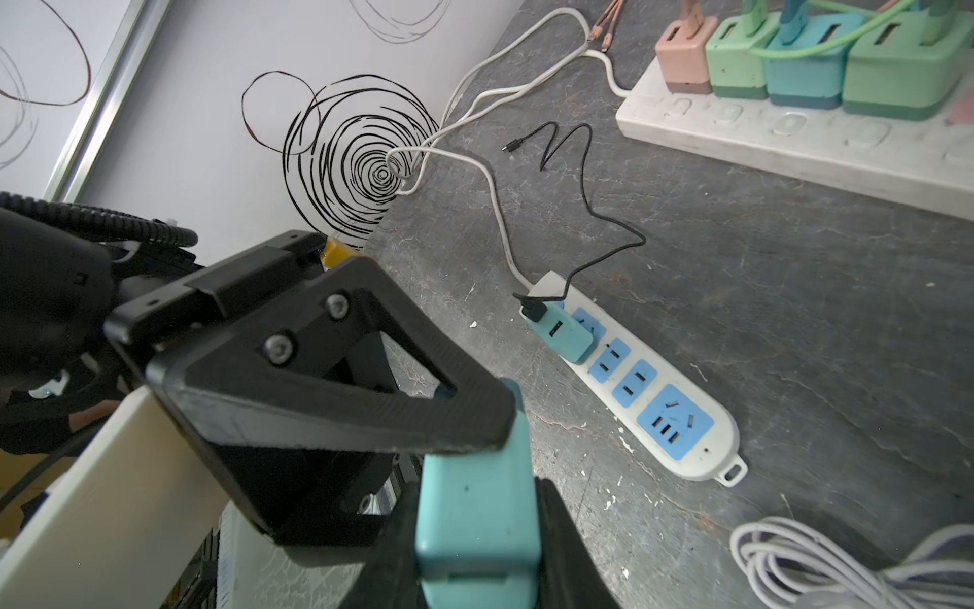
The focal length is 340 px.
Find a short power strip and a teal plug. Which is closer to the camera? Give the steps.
Short power strip: at (681, 424), depth ~ 22.0 cm
Teal plug: at (553, 324), depth ~ 25.5 cm
Comparison: 22.0 < 25.5
Closer to the camera: short power strip
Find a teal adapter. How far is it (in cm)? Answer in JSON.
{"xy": [806, 81], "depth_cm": 21.7}
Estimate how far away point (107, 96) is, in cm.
46.9
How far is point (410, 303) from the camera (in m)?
0.110
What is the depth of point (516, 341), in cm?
36.2
